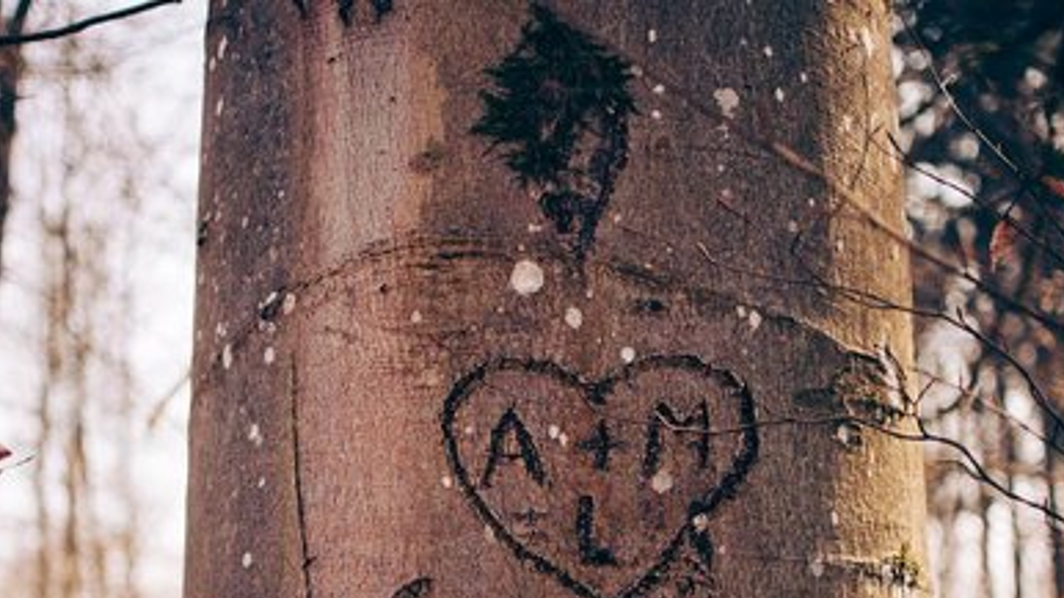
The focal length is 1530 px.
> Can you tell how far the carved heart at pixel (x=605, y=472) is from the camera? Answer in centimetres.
Approximately 83.4 cm.
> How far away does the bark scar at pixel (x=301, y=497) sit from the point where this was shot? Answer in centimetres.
Approximately 87.1 cm.
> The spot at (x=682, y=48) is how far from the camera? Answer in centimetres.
Approximately 87.7 cm.
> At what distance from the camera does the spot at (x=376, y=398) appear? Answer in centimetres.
Approximately 85.3 cm.
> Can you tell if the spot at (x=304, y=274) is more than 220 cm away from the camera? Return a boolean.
False
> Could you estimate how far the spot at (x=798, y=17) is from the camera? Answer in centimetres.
Approximately 90.2 cm.
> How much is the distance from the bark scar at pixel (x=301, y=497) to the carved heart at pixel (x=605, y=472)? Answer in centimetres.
Approximately 17.2 cm.
